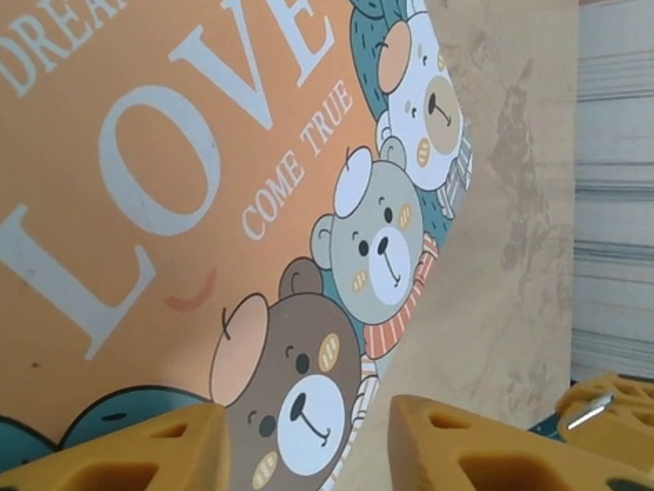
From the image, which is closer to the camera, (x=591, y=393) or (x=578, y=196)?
(x=591, y=393)

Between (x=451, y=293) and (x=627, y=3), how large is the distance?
44.1cm

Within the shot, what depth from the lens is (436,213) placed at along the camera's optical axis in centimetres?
16.7

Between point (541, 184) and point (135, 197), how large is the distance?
47.3 centimetres

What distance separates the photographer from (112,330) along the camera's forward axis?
8.3 cm

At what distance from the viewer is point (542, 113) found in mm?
484

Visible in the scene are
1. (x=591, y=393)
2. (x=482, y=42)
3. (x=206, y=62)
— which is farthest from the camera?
(x=482, y=42)

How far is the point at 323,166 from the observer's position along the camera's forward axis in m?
0.121

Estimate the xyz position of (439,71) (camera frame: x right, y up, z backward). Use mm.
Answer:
(33, 52, -160)

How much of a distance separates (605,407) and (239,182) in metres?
0.201

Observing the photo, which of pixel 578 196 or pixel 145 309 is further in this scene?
pixel 578 196

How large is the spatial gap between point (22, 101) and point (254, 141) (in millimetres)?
44

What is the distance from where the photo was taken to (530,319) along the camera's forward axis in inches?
19.79

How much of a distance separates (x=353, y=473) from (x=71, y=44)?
0.261 metres

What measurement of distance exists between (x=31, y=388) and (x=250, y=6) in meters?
0.075

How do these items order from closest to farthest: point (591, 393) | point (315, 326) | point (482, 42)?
point (315, 326)
point (591, 393)
point (482, 42)

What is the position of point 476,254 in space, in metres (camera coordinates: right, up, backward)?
(0.106, -0.006, -0.388)

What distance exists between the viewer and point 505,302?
0.447 meters

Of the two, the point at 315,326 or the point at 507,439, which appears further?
the point at 315,326

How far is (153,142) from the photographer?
85 millimetres

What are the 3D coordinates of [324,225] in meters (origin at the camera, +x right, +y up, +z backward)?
(-0.001, 0.005, -0.123)

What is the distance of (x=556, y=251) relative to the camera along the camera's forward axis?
557 millimetres

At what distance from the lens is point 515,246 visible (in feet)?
1.492
